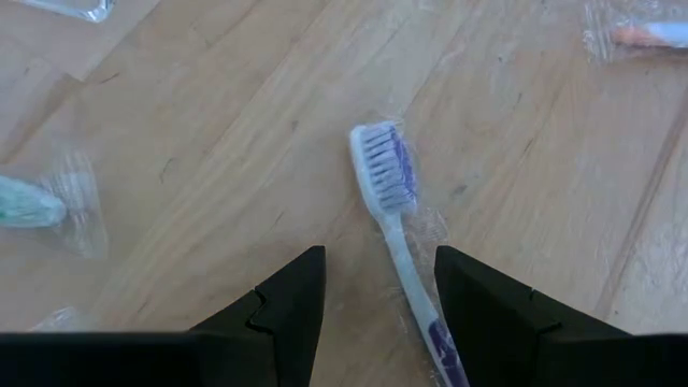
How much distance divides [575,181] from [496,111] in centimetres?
3.9

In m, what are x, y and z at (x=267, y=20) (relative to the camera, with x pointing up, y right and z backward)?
(0.062, -0.028, -0.122)

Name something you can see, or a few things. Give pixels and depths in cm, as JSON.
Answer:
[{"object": "handle", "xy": [421, 312], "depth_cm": 11.1}, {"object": "purple-bristled toothbrush", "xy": [389, 198], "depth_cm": 11.2}]

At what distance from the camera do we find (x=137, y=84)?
11.2 cm

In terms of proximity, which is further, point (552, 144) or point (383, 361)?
point (552, 144)

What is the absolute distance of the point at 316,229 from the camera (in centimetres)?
11.2

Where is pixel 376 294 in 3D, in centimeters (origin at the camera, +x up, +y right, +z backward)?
(-3.1, 1.0, -11.1)

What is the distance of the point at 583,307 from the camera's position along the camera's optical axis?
11.9 centimetres

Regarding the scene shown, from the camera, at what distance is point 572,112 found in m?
0.132

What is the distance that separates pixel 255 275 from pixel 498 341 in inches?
2.73

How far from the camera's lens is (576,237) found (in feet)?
0.405

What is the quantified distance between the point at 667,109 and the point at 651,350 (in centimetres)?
14.7

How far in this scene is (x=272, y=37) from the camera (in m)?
0.121

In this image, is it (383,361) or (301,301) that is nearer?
(301,301)

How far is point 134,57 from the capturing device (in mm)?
113

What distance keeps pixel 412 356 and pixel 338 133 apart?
2.98 inches

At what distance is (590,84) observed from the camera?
0.136 metres

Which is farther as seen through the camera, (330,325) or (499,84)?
(499,84)
